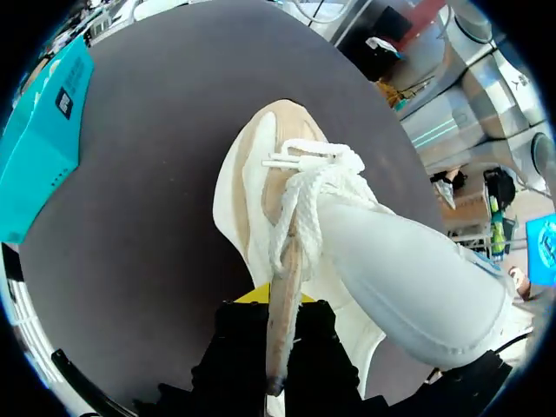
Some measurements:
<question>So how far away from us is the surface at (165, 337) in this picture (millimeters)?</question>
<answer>About 157 mm</answer>
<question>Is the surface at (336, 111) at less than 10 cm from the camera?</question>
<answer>No</answer>
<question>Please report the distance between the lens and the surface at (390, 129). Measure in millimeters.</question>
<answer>About 322 mm</answer>
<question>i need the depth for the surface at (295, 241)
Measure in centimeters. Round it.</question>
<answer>About 9 cm</answer>
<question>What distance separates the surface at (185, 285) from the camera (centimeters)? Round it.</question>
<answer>About 18 cm</answer>
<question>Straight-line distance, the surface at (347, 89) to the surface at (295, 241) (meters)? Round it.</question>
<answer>About 0.38 m</answer>
